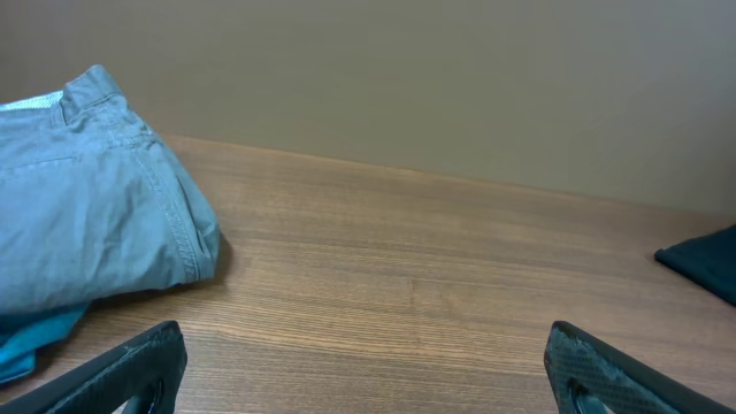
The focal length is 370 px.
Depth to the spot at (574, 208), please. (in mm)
602 mm
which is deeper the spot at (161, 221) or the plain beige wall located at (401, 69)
The plain beige wall located at (401, 69)
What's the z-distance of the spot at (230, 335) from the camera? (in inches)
11.4 in
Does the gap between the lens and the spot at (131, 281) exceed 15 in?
No
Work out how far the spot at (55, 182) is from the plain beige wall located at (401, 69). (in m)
0.423 m
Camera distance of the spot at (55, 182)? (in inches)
11.0 in
